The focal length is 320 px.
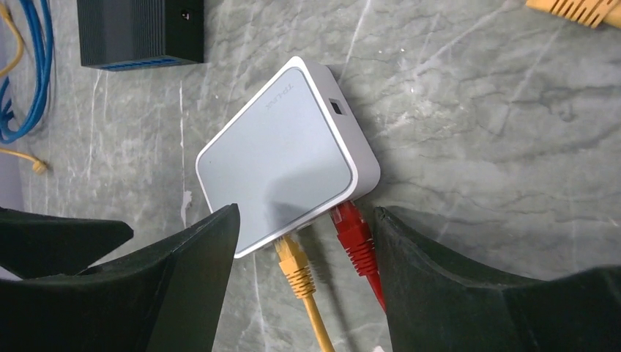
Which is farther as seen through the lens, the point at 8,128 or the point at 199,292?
the point at 8,128

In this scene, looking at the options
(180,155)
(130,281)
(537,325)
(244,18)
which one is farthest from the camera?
(180,155)

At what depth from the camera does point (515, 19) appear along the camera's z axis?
11.3cm

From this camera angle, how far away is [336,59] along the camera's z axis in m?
0.16

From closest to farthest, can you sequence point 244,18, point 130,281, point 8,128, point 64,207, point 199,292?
point 130,281 → point 199,292 → point 244,18 → point 64,207 → point 8,128

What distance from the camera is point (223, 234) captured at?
0.412 feet

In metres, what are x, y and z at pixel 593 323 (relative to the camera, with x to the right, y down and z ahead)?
(0.031, 0.016, 0.035)

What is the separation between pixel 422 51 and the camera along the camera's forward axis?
0.438 feet

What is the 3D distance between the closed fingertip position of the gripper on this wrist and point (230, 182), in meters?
0.05

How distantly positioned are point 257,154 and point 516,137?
0.377ft

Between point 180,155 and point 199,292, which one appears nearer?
point 199,292

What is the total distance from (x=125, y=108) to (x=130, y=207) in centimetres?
9.4

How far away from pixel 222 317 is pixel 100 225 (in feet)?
0.35

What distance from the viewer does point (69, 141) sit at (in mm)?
389

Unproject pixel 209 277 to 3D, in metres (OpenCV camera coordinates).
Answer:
(-0.037, 0.036, 0.110)

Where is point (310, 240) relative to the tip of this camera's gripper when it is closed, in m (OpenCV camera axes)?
(0.002, 0.019, 0.031)

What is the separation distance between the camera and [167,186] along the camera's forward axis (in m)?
0.27

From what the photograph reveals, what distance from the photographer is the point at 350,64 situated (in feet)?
0.51

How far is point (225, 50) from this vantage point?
0.675 ft

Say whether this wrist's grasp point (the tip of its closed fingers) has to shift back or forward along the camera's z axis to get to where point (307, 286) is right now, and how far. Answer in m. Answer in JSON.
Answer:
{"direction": "forward", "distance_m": 0.019}

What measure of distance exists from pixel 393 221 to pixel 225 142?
4.16 inches

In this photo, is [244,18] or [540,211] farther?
[244,18]

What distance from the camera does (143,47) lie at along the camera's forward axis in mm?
213

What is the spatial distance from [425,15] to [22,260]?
0.28 meters

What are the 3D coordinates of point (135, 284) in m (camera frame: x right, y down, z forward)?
(-0.038, 0.023, 0.066)

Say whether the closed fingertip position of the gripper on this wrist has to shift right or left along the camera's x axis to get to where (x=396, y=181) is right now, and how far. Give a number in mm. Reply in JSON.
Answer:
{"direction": "right", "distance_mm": 43}

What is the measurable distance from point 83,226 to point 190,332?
168mm
